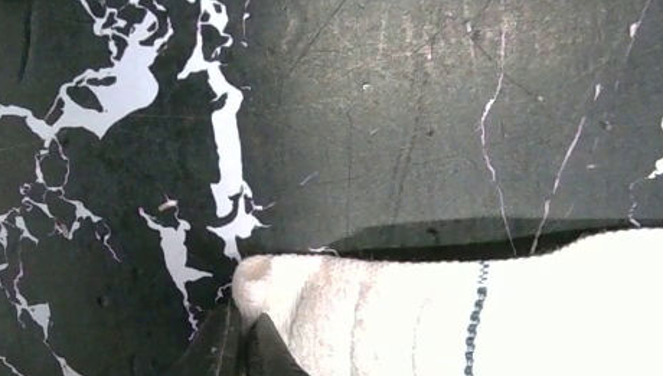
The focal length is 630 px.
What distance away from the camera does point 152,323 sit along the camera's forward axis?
0.474ft

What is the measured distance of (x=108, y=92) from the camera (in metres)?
0.13

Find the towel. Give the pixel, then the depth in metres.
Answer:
(632,329), 0.156 metres

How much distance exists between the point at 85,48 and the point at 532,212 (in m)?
0.11

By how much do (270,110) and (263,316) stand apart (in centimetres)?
4.6

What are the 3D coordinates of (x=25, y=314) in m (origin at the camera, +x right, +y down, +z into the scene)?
(-0.073, 0.030, 0.139)

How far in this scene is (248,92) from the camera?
13.8cm

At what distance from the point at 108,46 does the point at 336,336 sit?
0.08 meters

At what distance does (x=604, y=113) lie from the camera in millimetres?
153

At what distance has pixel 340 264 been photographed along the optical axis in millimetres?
147

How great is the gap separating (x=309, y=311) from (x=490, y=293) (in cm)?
4.3

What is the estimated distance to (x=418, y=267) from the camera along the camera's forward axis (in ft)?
0.48

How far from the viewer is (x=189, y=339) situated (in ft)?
0.48

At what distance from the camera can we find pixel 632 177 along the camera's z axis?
15.7 centimetres

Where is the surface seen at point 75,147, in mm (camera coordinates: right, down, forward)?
(-57, -9, 134)
